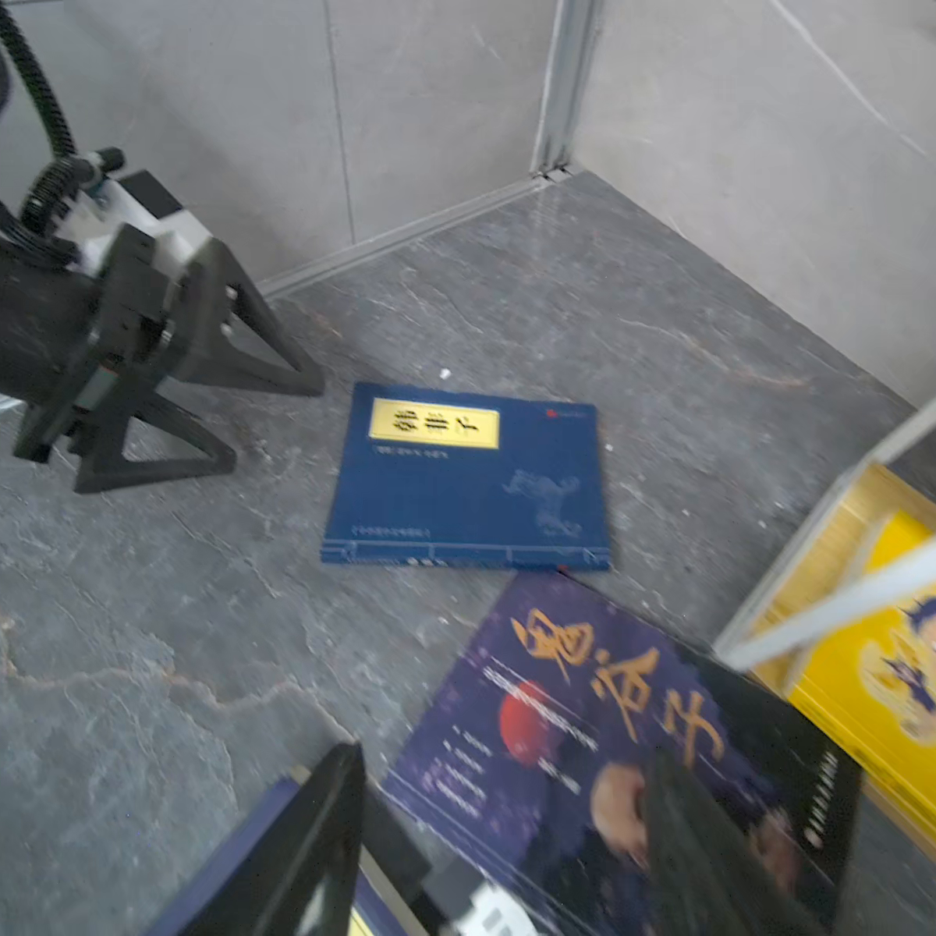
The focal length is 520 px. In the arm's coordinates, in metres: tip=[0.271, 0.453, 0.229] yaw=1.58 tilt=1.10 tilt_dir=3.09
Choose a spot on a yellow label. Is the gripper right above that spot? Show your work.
Yellow label: pixel (435, 425)
Where the gripper would land: (461, 835)
Offset right in the image ≈ -0.035 m
Offset up in the image ≈ 0.234 m
Image right, in the arm's axes = (cos(yaw), sin(yaw)) = (cos(1.58), sin(1.58)) = (-0.009, 1.000)
Image up, in the arm's axes = (-sin(yaw), cos(yaw)) = (-1.000, -0.009)
Move = offset right × image right + offset up × image up = -0.035 × (-0.009, 1.000) + 0.234 × (-1.000, -0.009) = (-0.234, -0.037) m
Target = tip + move = (0.271, 0.453) + (-0.234, -0.037) = (0.037, 0.416) m
Distance to move = √((-0.234)² + (-0.037)²) = 0.237 m
Lined up (within 0.02 m)? 0.237 ≥ 0.02, so no
